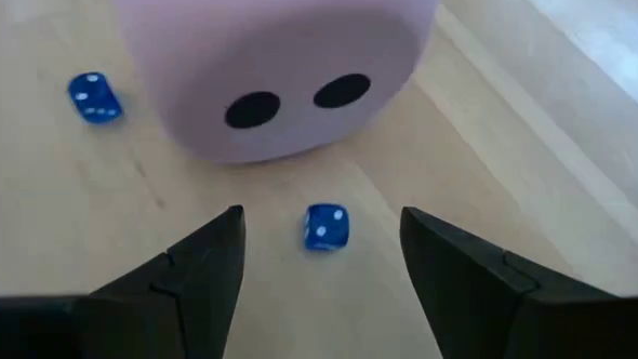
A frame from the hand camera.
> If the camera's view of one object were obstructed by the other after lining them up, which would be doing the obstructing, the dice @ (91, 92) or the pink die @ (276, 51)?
the pink die
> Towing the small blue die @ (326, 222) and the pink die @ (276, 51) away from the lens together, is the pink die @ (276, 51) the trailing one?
yes
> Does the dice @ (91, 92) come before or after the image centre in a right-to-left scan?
after
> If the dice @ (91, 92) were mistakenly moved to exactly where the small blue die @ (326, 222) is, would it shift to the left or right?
right
